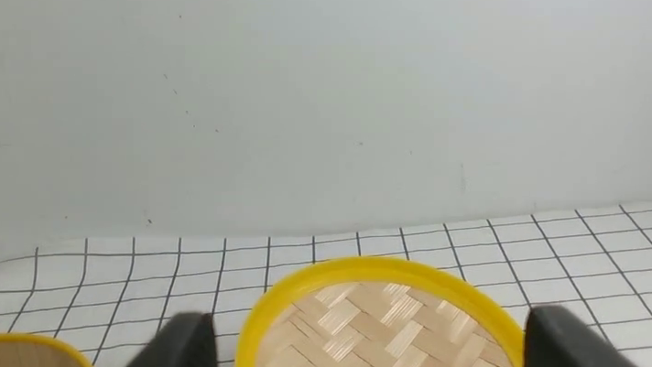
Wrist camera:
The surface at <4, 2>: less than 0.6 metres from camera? Nope.
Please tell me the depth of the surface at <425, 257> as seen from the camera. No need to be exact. 0.83 metres.
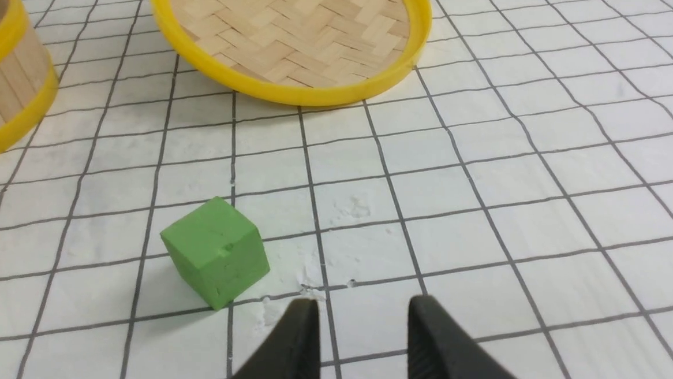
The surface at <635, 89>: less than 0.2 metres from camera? Nope.
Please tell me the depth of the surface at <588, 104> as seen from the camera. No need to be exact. 0.36 metres.
